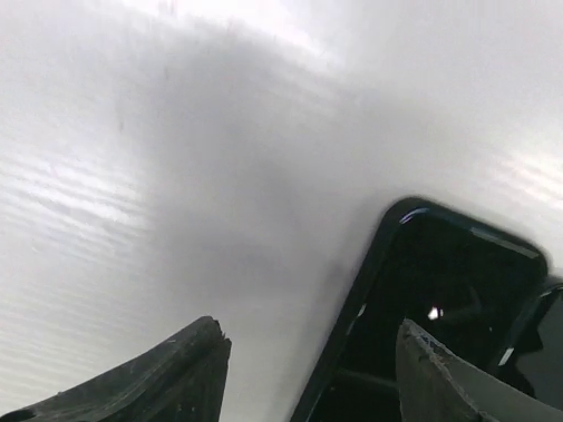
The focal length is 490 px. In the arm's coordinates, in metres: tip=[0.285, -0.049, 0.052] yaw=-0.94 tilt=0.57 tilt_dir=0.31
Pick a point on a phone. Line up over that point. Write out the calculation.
Phone: pixel (450, 275)
Where the gripper would land: (292, 281)
Error right in the image ~ 0.061 m
Error up in the image ~ 0.002 m
Image right, in the arm's axes = (cos(yaw), sin(yaw)) = (cos(-0.94), sin(-0.94)) = (0.590, -0.808)
Image up, in the arm's axes = (-sin(yaw), cos(yaw)) = (0.808, 0.590)
Move = error right * image right + error up * image up = 0.061 * (0.590, -0.808) + 0.002 * (0.808, 0.590) = (0.038, -0.048) m
New position = tip + move = (0.285, -0.049) + (0.038, -0.048) = (0.323, -0.097) m
Distance to move = sqrt(0.038**2 + (-0.048)**2) = 0.061 m
Lined up before moving (within 0.02 m)? 0.061 >= 0.02, so no
